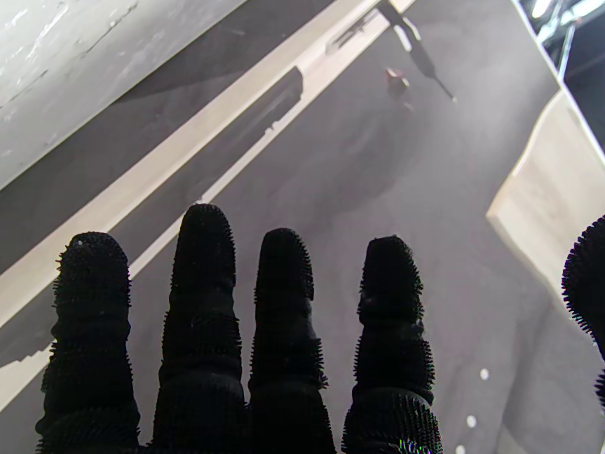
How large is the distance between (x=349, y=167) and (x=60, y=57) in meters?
0.459

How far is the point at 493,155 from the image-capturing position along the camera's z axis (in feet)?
2.856

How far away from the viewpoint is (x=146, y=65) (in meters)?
0.479

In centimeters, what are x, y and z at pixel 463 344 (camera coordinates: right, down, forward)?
(30.0, 22.1, 73.2)

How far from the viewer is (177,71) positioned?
539 millimetres

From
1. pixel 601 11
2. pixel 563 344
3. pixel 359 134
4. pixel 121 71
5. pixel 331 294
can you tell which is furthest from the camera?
pixel 601 11

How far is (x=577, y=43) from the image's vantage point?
10.271ft

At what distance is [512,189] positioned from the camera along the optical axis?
2.895 ft

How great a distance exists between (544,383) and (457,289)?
1.029 feet

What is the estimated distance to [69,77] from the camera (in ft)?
1.158

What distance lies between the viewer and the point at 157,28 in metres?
0.425

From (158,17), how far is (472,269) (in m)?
0.692

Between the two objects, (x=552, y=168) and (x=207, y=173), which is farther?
(x=552, y=168)

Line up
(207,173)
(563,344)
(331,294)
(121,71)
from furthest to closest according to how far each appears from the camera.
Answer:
1. (563,344)
2. (331,294)
3. (207,173)
4. (121,71)

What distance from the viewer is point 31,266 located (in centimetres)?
40.1

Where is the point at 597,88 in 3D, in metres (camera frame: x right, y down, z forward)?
(2.268, -1.069, 3.065)

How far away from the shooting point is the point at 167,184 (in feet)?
1.660

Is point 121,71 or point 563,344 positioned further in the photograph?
point 563,344

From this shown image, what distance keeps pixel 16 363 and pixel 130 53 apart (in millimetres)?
352

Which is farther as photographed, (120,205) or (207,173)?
(207,173)

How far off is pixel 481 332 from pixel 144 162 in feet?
2.239

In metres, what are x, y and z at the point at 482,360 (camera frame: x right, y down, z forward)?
(0.345, 0.257, 0.751)

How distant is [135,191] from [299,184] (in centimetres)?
24.9
